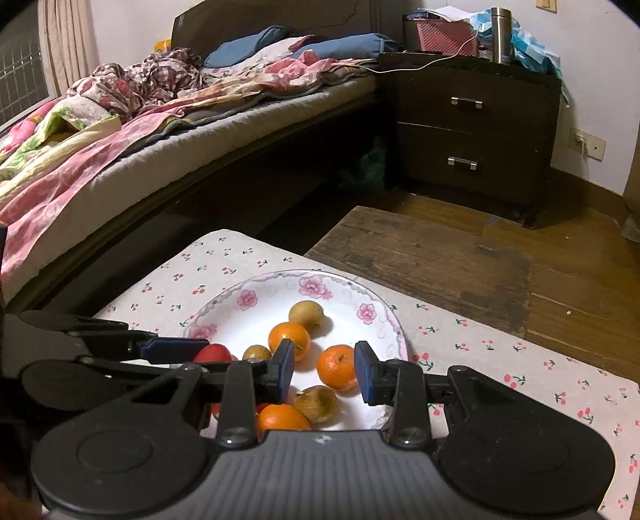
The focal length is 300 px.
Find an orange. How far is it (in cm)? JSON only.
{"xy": [334, 367], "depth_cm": 20.2}
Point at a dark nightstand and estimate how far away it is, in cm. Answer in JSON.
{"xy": [476, 123], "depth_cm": 69.1}
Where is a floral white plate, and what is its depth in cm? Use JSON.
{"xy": [239, 318], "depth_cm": 26.9}
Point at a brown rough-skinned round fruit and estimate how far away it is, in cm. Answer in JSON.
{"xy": [319, 405], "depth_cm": 18.3}
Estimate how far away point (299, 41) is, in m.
0.951
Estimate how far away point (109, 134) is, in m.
0.335
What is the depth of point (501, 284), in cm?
29.6
